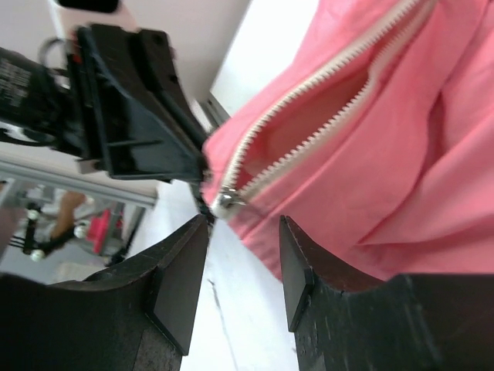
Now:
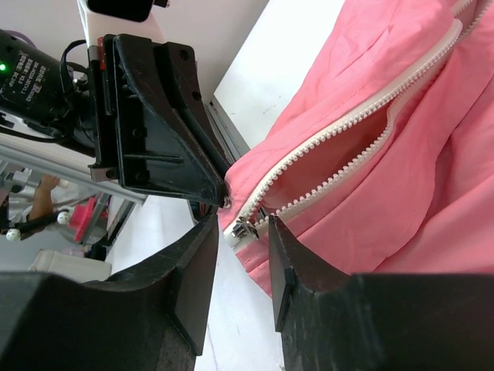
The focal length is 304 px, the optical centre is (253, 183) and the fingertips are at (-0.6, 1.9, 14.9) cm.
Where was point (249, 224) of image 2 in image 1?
[233, 192]
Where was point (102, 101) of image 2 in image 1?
[81, 94]
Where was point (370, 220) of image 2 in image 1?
[359, 180]
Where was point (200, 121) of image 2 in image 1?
[178, 102]
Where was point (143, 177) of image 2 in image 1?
[128, 165]
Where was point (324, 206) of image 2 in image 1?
[307, 168]
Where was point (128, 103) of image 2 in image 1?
[107, 94]
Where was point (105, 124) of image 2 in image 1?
[86, 118]
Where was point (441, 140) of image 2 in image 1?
[430, 95]
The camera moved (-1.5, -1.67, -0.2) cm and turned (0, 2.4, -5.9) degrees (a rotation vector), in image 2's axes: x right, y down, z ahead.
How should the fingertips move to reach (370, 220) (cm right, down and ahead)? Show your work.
In image 1: (359, 180)
Lens distortion: small
Corrected for the turn = (359, 180) rotated by (0, -2.4, 5.9) degrees = (345, 190)
Disparity in y = 190 - 220 = -30 px
Pixels from centre = 190 - 183 = 7 px
Depth = (focal length · move down - pixels from centre · move ahead) / disparity = (304 · (-1.67) - 7 · (-0.2)) / (-30) = (-507.68 - (-1.4)) / (-30) = -506.28 / (-30) = 16.9 cm
Right of the camera = (x - centre x) · depth / focal length = (370 - 253) · 16.9 / 304 = 6.5 cm
Down from the camera = (y - centre y) · depth / focal length = (220 - 183) · 16.9 / 304 = 2.1 cm
From the fingertips = (right, down, depth) - fingertips = (6.5, 2.1, 16.9) - (-0.6, 1.9, 14.9) = (7.1, 0.2, 2.0) cm
Is that point where the fingertips would close? no
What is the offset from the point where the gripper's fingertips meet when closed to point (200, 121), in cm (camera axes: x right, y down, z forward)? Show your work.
In image 1: (178, 102)
Lens distortion: small
Corrected for the turn = (178, 102) rotated by (0, -2.4, 5.9) degrees = (173, 93)
Disparity in y = 93 - 121 = -28 px
Pixels from centre = 93 - 183 = -90 px
Depth = (focal length · move down - pixels from centre · move ahead) / disparity = (304 · (-1.67) - (-90) · (-0.2)) / (-28) = (-507.68 - 18) / (-28) = -525.68 / (-28) = 18.8 cm
Right of the camera = (x - centre x) · depth / focal length = (200 - 253) · 18.8 / 304 = -3.3 cm
Down from the camera = (y - centre y) · depth / focal length = (121 - 183) · 18.8 / 304 = -3.8 cm
From the fingertips = (right, down, depth) - fingertips = (-3.3, -3.8, 18.8) - (-0.6, 1.9, 14.9) = (-2.7, -5.7, 3.9) cm
Is that point where the fingertips would close? no
